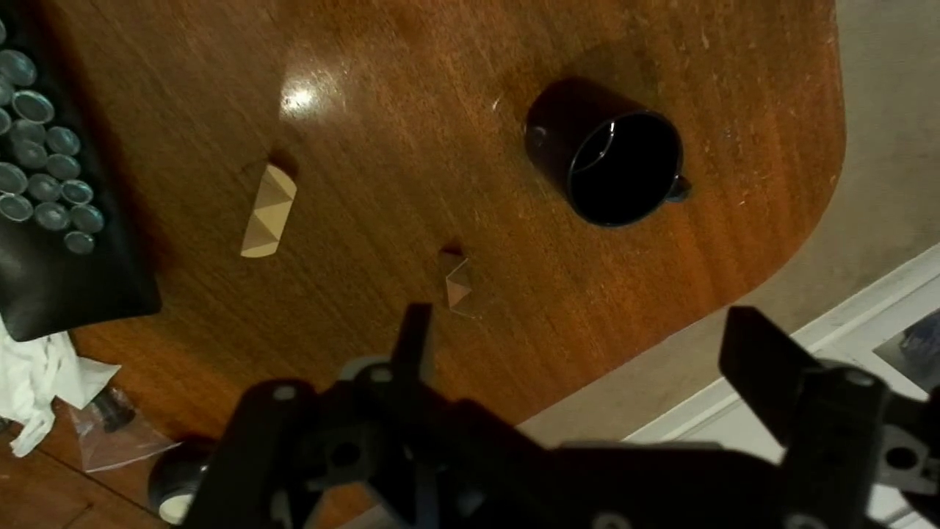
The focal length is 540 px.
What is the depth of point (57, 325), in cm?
37.6
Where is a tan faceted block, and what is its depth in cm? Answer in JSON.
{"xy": [269, 211], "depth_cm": 38.2}
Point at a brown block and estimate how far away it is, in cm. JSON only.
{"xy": [459, 286], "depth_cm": 45.9}
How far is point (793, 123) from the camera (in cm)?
48.1
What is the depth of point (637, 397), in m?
1.791
